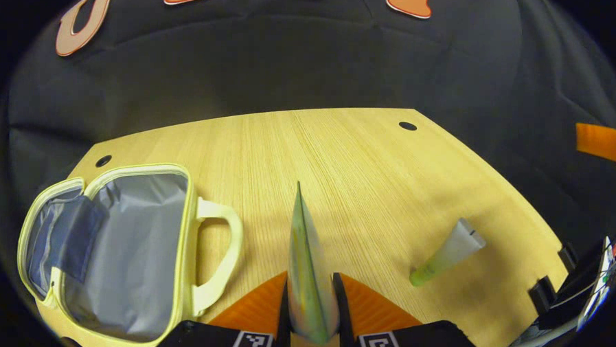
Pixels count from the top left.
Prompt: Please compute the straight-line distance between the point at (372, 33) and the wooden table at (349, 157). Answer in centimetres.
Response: 40.9 centimetres.

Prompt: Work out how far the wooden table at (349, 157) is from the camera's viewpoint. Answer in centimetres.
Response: 43.6 centimetres.

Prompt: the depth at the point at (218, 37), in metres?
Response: 0.391 metres.

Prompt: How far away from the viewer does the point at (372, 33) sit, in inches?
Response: 18.3 inches.

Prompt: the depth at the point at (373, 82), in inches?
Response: 23.3 inches.

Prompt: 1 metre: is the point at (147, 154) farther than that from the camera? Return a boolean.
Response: False

